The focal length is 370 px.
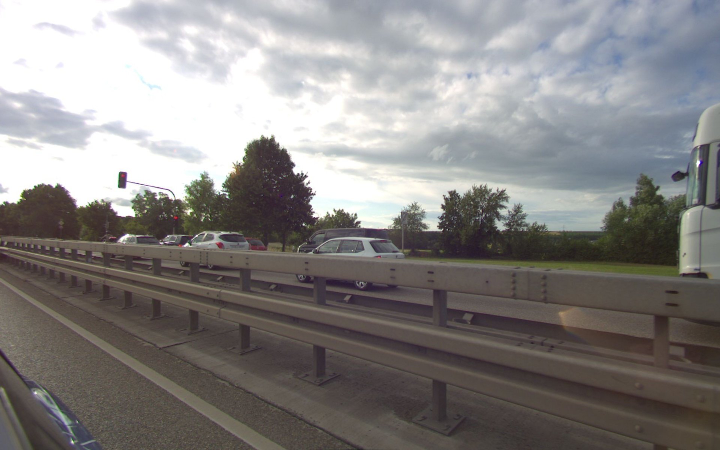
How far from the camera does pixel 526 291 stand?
1156 centimetres

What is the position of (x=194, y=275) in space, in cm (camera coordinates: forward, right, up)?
(1349, -579, -181)

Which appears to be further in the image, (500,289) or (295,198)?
(295,198)

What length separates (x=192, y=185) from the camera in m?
39.4

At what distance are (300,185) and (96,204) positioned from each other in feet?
133

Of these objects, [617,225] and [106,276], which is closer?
[106,276]

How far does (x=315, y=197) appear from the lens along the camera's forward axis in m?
37.9

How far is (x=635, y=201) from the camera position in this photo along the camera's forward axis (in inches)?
2541

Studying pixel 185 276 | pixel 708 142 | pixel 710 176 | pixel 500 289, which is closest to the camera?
pixel 710 176

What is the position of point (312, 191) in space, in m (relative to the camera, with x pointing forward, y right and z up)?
(38.19, -4.25, 3.19)

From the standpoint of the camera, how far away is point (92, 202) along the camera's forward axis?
59.2 m

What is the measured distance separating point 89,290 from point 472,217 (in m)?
70.0

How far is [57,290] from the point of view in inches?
377

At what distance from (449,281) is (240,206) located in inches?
976

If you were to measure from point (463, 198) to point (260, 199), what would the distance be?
53310 millimetres

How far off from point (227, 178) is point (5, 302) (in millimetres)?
29887

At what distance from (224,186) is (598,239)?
6515 cm

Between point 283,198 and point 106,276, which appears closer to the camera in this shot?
point 106,276

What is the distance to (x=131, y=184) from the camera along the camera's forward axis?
106ft

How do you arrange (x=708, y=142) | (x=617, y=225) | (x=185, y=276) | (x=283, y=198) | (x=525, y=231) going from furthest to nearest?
(x=525, y=231), (x=617, y=225), (x=283, y=198), (x=185, y=276), (x=708, y=142)

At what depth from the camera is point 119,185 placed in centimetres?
3119

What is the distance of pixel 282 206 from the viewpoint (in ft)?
118

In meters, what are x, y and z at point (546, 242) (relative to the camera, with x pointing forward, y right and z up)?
(71.30, 36.51, -3.52)
